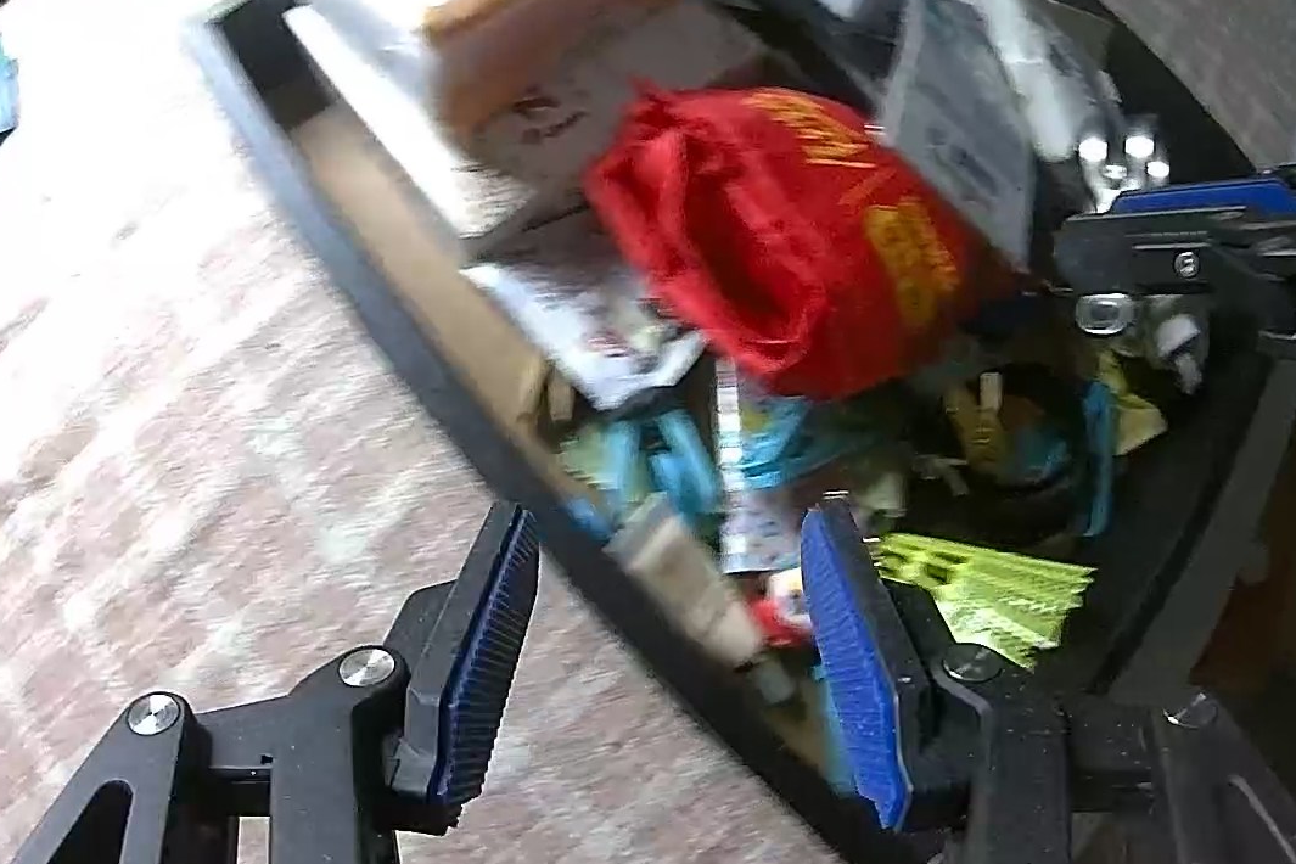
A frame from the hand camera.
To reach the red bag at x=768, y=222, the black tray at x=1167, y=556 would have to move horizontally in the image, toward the left.
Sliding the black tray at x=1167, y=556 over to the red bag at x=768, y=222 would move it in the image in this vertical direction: up.
